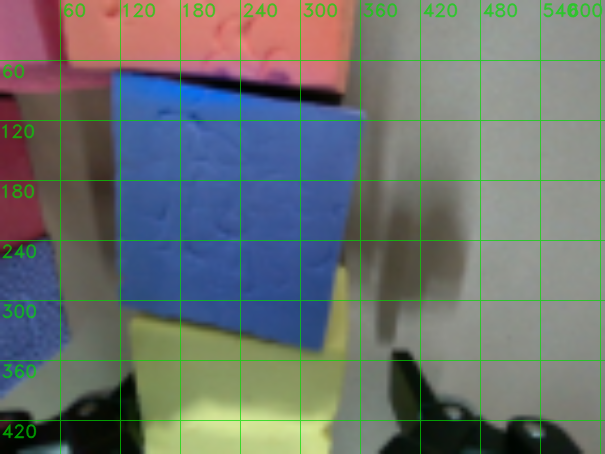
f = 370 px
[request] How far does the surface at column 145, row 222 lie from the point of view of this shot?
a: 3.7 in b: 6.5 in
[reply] a
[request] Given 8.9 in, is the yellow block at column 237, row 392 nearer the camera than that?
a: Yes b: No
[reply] a
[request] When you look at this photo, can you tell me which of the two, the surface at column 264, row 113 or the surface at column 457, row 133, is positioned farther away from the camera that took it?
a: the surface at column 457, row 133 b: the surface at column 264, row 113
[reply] a
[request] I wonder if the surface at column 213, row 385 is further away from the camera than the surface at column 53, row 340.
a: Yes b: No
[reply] b
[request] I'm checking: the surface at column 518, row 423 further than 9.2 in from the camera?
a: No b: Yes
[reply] a
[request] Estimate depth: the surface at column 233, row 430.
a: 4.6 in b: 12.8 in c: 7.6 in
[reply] a
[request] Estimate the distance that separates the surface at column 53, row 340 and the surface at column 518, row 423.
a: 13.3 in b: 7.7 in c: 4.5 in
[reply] b
